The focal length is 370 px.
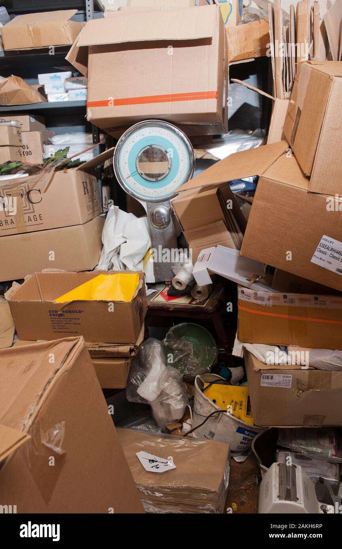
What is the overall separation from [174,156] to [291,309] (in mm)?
774

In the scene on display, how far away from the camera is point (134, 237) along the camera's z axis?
1718 mm

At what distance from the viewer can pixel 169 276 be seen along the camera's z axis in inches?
67.8

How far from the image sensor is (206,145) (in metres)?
1.92

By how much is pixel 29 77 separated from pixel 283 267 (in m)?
1.90

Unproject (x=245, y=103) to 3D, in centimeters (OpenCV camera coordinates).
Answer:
(43, -98, 212)

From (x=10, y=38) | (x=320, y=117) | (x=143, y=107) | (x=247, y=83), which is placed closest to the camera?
(x=320, y=117)

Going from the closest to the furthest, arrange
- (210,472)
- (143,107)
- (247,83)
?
1. (210,472)
2. (143,107)
3. (247,83)

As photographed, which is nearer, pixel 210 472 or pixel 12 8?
pixel 210 472

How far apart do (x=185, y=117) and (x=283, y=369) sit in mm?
1047

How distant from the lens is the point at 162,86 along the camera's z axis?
147cm

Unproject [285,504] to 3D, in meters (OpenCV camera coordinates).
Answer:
(0.32, 0.63, 1.02)

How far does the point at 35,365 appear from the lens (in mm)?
656

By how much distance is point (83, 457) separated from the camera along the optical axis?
626 millimetres

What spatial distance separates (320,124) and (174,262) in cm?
89

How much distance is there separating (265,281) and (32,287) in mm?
930

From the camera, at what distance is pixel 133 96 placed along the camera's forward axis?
59.0 inches

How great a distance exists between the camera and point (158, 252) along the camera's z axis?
1.70m

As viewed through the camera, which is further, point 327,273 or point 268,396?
point 268,396

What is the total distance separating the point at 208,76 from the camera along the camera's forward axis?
4.71 feet

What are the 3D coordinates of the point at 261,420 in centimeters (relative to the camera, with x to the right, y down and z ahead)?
(32, 51, 130)

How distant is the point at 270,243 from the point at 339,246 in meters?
0.18
